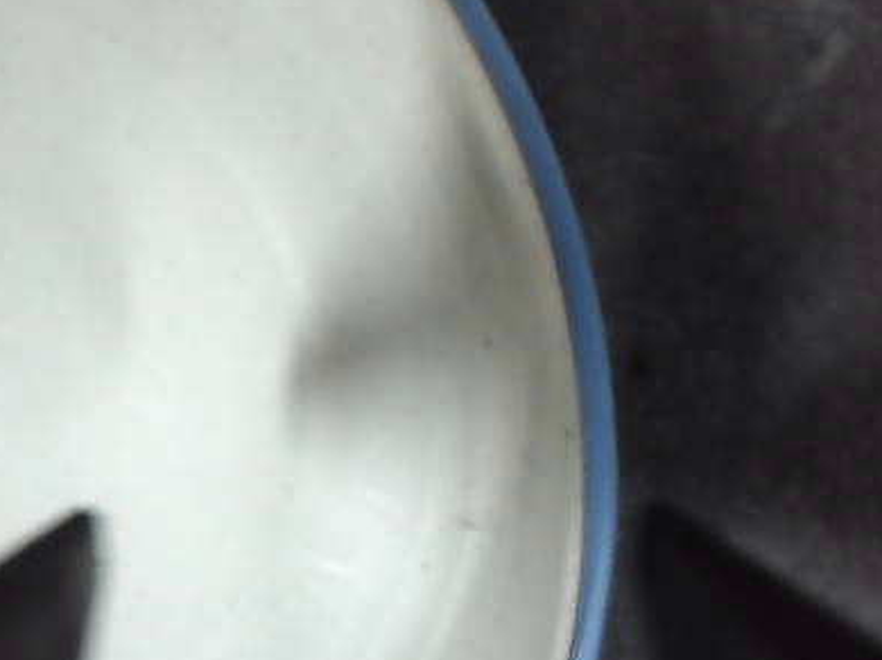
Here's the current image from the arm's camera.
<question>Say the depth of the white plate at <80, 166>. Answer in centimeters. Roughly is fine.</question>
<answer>16 centimetres</answer>
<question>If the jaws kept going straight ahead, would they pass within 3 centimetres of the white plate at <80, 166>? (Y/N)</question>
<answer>N</answer>
